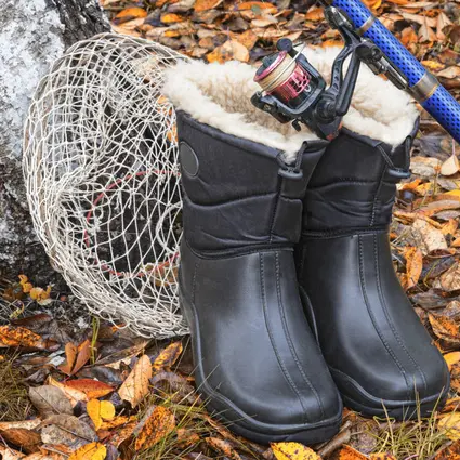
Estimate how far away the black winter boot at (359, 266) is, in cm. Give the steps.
Edge pixels: (345, 121), (380, 416)
True size ≈ 26.0 cm
Size in the image = √((380 - 345)² + (416 - 121)²) = 297 px
Focal length ≈ 1600 px
Depth = focal length · true size / size in the image = 1600 · 26.0 / 297 = 140.1 cm
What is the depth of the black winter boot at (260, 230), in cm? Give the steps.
Edge pixels: (231, 62), (255, 440)
True size ≈ 32.6 cm
Size in the image = √((255 - 231)² + (440 - 62)²) = 379 px
Depth = focal length · true size / size in the image = 1600 · 32.6 / 379 = 137.6 cm
